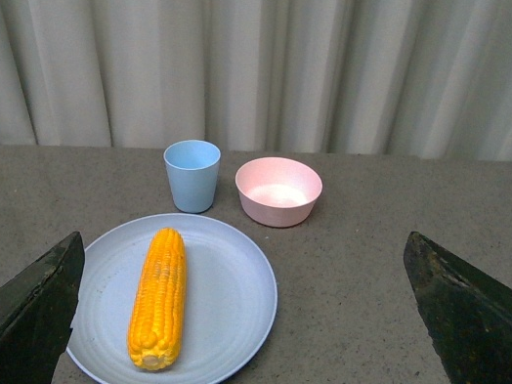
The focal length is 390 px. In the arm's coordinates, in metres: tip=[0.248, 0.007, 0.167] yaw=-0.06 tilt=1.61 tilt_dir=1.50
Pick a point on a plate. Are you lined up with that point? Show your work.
Plate: pixel (231, 305)
Where the gripper would land if lowered straight down: below the picture
Error right in the picture ≈ 0.013 m
Error up in the picture ≈ 0.212 m
Picture right, in the arm's axes = (cos(yaw), sin(yaw)) = (cos(-0.06), sin(-0.06)) = (0.998, -0.060)
Picture up, in the arm's axes = (-sin(yaw), cos(yaw)) = (0.060, 0.998)
Move = error right × picture right + error up × picture up = 0.013 × (0.998, -0.060) + 0.212 × (0.060, 0.998) = (0.026, 0.211) m
Goal = tip + move = (0.248, 0.007) + (0.026, 0.211) = (0.274, 0.218) m
Distance to move = √(0.026² + 0.211²) = 0.213 m
Lined up (within 0.02 m)? 0.213 ≥ 0.02, so no
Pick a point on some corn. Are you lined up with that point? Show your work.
Corn: pixel (155, 329)
Where the gripper would land if lowered straight down: below the picture
Error right in the picture ≈ -0.056 m
Error up in the picture ≈ 0.149 m
Picture right, in the arm's axes = (cos(yaw), sin(yaw)) = (cos(-0.06), sin(-0.06)) = (0.998, -0.060)
Picture up, in the arm's axes = (-sin(yaw), cos(yaw)) = (0.060, 0.998)
Move = error right × picture right + error up × picture up = -0.056 × (0.998, -0.060) + 0.149 × (0.060, 0.998) = (-0.047, 0.152) m
Goal = tip + move = (0.248, 0.007) + (-0.047, 0.152) = (0.201, 0.159) m
Distance to move = √((-0.047)² + 0.152²) = 0.159 m
Lined up (within 0.02 m)? 0.159 ≥ 0.02, so no
